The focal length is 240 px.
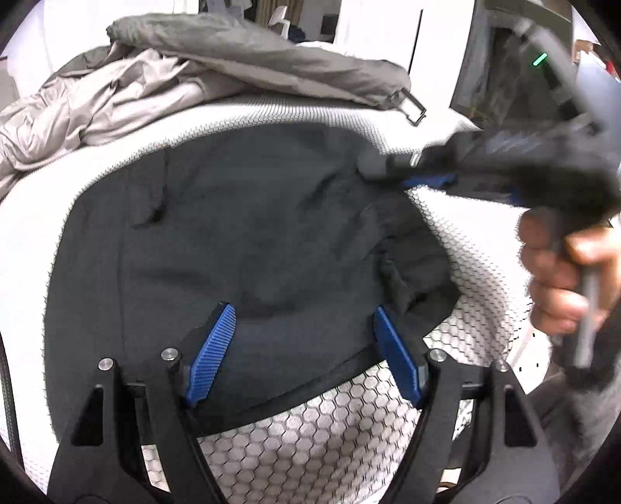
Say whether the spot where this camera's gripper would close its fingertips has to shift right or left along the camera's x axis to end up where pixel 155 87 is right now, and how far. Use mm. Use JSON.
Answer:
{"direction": "left", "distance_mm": 393}

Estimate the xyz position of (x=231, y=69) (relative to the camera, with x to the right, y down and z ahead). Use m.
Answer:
(-0.192, -0.471, 0.482)

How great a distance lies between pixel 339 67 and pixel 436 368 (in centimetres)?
65.6

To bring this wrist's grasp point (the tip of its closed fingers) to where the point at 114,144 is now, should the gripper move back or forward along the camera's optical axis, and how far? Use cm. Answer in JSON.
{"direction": "forward", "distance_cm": 26.0}

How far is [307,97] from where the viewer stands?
0.61 metres

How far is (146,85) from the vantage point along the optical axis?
41.4cm

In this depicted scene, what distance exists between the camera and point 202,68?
486 millimetres

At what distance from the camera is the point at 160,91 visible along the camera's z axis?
459 millimetres

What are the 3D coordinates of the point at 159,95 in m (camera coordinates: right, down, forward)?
(-0.387, -0.408, 0.458)

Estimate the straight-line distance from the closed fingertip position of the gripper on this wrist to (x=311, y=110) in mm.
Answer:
547

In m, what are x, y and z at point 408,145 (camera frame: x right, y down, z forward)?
(0.215, -0.212, 0.430)

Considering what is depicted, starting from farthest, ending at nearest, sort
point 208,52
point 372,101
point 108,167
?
1. point 372,101
2. point 208,52
3. point 108,167

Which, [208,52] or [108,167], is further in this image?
[208,52]

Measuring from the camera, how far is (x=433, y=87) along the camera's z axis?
1741mm

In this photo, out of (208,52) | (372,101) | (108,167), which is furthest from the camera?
(372,101)

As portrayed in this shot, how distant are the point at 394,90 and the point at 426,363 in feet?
2.44

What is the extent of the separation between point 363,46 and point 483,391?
2719 millimetres

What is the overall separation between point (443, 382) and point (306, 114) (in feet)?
1.88

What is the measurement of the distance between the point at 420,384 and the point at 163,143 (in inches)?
20.28

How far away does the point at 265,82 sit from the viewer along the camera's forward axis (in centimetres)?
53.6

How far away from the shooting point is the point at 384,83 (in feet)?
1.78

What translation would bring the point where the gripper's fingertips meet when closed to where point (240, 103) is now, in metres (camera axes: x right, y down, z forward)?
(-0.170, -0.423, 0.413)

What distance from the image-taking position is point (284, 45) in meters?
0.44

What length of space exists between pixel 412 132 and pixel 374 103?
6.90 inches

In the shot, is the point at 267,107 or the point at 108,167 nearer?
the point at 108,167

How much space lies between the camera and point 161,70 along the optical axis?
0.42 metres
